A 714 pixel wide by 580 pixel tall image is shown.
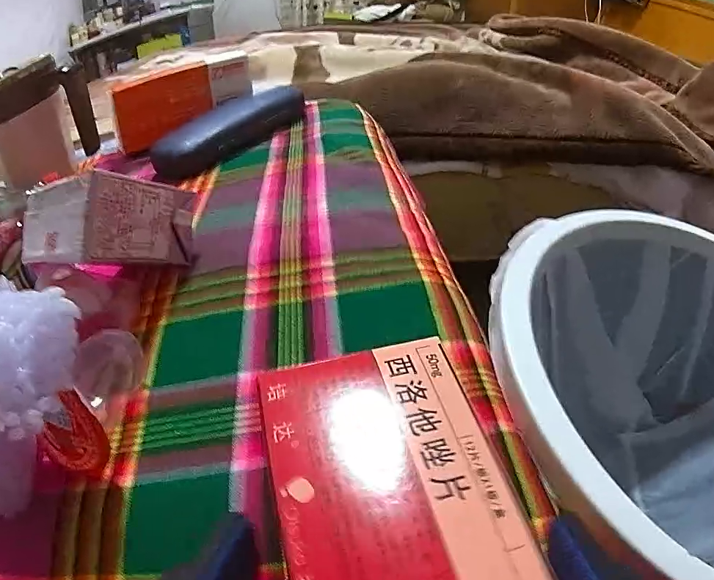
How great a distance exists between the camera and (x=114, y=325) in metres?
0.17

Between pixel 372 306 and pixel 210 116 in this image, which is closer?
pixel 372 306

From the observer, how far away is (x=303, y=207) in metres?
0.25

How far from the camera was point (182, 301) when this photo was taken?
193 mm

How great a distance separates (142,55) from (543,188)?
7.586 feet

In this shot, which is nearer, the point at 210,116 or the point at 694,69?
the point at 210,116

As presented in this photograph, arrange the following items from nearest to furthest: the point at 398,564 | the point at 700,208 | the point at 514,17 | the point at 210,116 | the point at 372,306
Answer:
the point at 398,564
the point at 372,306
the point at 210,116
the point at 700,208
the point at 514,17

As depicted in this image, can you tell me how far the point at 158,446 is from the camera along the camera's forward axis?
13.5cm

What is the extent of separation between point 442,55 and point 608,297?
62.8 centimetres

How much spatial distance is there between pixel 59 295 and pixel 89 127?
0.32 m

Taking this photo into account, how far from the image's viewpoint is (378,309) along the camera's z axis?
178mm

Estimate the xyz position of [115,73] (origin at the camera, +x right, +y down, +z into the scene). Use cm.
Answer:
(-83.1, -79.7, 127.6)

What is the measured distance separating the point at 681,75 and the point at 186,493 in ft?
3.79

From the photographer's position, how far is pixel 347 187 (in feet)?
0.86

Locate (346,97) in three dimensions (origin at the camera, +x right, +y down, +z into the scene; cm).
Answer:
(-1.9, -26.9, 58.4)

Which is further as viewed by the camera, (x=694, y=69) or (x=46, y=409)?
(x=694, y=69)

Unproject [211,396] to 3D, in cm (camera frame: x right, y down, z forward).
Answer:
(-5.2, 3.5, 15.0)

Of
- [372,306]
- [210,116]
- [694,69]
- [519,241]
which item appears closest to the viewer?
[372,306]

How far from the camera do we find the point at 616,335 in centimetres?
27.2

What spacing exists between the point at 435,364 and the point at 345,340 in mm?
46

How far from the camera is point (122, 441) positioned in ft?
0.45

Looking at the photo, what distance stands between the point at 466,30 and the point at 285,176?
1.70 m

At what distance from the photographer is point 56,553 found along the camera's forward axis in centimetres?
10.4
